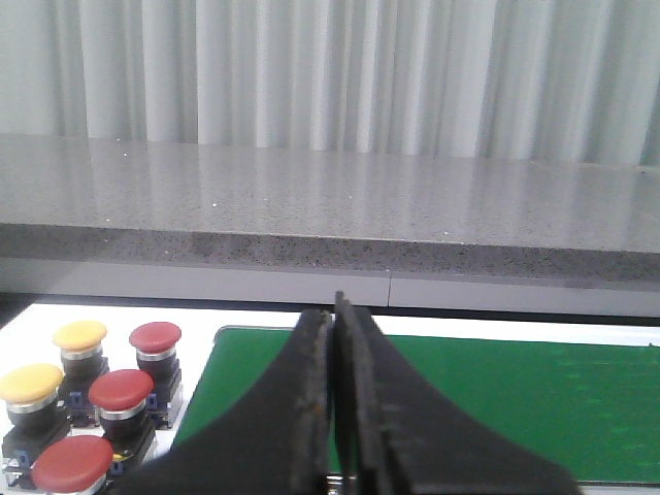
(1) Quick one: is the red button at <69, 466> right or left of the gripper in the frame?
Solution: left
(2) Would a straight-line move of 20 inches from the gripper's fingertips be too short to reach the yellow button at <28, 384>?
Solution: No
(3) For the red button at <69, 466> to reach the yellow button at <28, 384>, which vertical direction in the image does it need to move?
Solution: up
